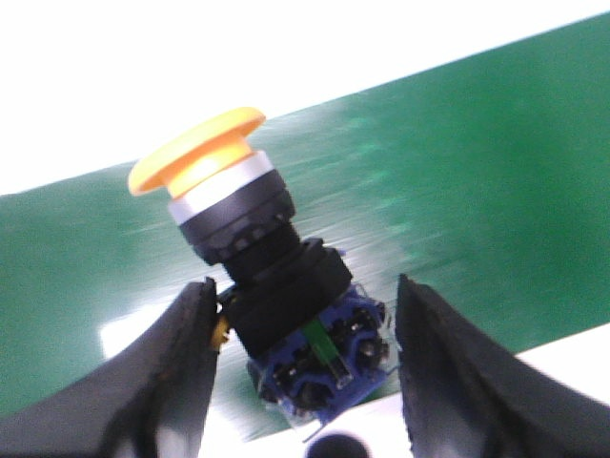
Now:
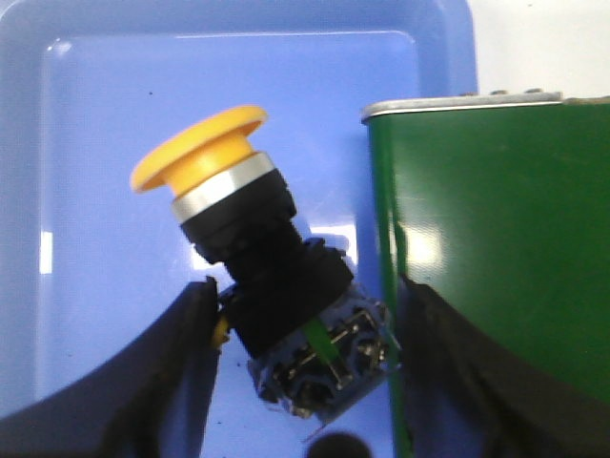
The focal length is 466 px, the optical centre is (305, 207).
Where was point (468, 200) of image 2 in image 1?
out of view
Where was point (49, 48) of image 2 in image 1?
out of view
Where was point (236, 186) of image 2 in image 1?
moved
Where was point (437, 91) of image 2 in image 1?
out of view
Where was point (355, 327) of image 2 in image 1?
moved
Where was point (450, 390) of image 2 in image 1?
on the gripper
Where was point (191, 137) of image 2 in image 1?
moved
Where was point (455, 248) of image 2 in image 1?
out of view
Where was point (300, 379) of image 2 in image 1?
moved
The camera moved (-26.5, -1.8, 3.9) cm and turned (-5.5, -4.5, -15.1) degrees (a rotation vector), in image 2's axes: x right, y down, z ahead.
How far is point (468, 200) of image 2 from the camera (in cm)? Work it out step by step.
In image 1: out of view, so can't triangulate
Depth by eye ≈ 19.8 cm
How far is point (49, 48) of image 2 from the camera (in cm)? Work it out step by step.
In image 1: out of view, so can't triangulate
Depth by eye ≈ 27.4 cm
